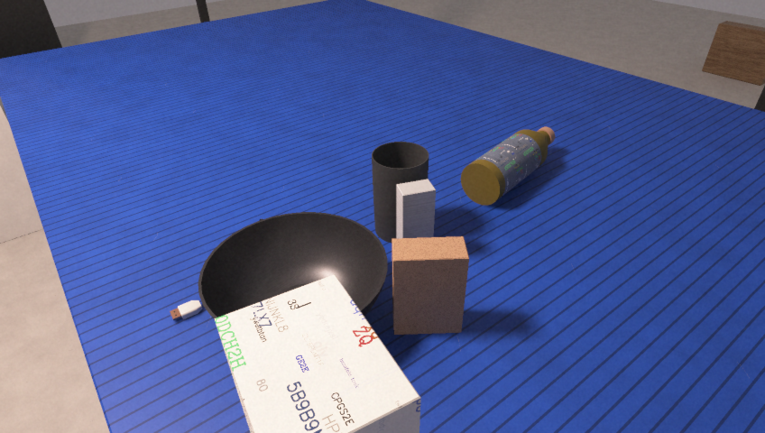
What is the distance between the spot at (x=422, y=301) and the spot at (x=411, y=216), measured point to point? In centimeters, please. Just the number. 12
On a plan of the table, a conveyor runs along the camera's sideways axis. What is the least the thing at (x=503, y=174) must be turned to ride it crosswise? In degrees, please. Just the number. 43
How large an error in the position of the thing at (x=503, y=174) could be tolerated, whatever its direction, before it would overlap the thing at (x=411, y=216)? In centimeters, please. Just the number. 12
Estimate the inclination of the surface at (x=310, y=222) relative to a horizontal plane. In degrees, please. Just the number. 74
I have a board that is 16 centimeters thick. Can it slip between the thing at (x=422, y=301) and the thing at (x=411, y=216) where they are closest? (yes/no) No
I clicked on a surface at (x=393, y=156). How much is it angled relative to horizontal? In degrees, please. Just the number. 90
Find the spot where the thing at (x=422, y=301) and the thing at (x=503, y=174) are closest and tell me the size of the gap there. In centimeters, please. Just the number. 20
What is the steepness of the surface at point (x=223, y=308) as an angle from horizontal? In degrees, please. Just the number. 56
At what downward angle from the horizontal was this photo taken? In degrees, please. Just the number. 36
